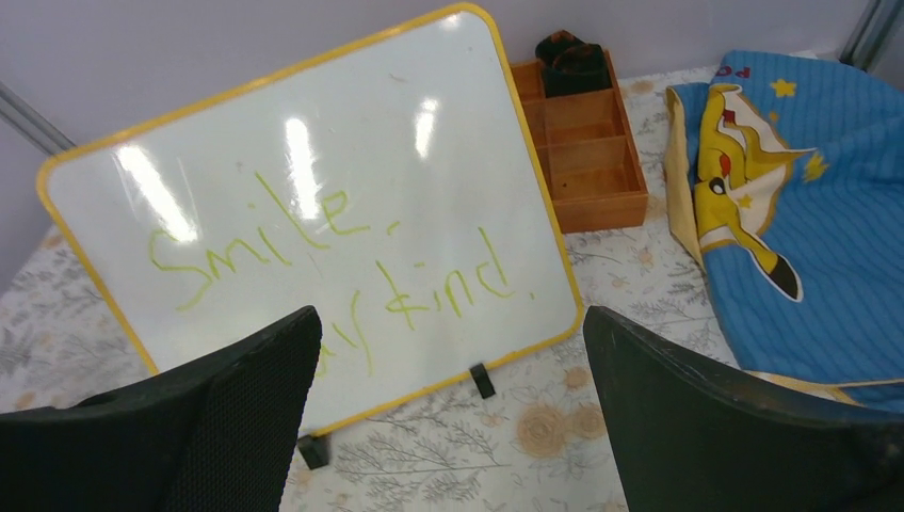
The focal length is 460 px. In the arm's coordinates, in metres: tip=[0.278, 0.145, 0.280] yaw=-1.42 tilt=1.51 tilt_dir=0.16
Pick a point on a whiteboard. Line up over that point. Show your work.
Whiteboard: at (334, 191)
Going straight down, the gripper lands at: (530, 484)
Offset right in the picture ≈ -0.114 m
Offset up in the picture ≈ 0.173 m
Picture right, in the arm's axes = (cos(yaw), sin(yaw)) = (cos(-1.42), sin(-1.42)) = (0.150, -0.989)
Picture up, in the arm's axes = (-sin(yaw), cos(yaw)) = (0.989, 0.150)
Move = offset right * picture right + offset up * picture up = -0.114 * (0.150, -0.989) + 0.173 * (0.989, 0.150) = (0.154, 0.139) m
New position = tip + move = (0.278, 0.145) + (0.154, 0.139) = (0.432, 0.284) m
Length of the move = sqrt(0.154^2 + 0.139^2) = 0.207 m
Lined up to begin with (within 0.02 m)? 0.207 >= 0.02, so no
